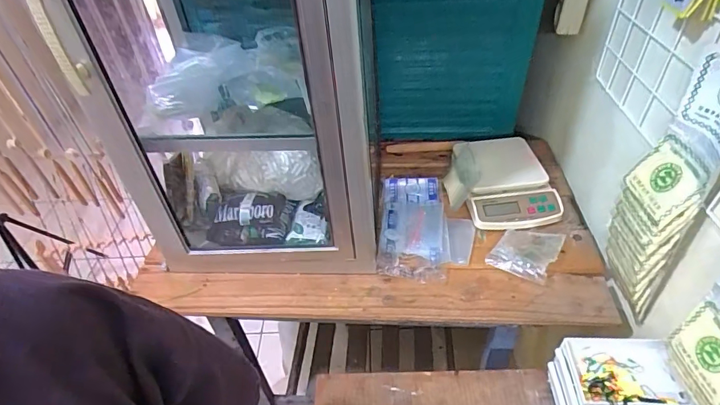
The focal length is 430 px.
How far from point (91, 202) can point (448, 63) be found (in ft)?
4.114

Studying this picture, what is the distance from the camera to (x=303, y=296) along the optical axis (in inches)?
27.33

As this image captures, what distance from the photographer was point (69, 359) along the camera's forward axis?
21.3 centimetres

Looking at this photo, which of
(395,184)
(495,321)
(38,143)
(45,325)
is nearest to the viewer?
(45,325)

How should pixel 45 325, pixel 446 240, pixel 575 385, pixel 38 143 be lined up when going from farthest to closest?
pixel 38 143, pixel 446 240, pixel 575 385, pixel 45 325

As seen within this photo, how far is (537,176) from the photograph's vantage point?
789 mm

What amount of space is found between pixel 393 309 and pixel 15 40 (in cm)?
122.7

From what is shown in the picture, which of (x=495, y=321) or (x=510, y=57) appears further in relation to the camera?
(x=510, y=57)

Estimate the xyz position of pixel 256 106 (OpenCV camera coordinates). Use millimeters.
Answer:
(-154, -144, 642)

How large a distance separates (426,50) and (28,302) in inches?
30.67

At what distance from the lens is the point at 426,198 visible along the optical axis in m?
0.829

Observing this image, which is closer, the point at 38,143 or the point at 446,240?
the point at 446,240

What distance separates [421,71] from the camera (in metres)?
0.881

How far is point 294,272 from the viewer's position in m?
0.723

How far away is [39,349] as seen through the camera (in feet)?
0.676

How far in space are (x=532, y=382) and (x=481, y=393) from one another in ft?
0.263

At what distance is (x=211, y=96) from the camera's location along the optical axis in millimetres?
668

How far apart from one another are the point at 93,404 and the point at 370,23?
705mm

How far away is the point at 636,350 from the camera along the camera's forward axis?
58.1 cm

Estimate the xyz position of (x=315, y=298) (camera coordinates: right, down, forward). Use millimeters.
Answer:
(-71, 153, 688)

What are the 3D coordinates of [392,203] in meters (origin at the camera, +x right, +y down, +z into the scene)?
(0.062, 0.003, 0.817)

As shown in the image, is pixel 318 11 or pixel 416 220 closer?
pixel 318 11

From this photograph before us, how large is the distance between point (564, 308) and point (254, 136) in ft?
1.690
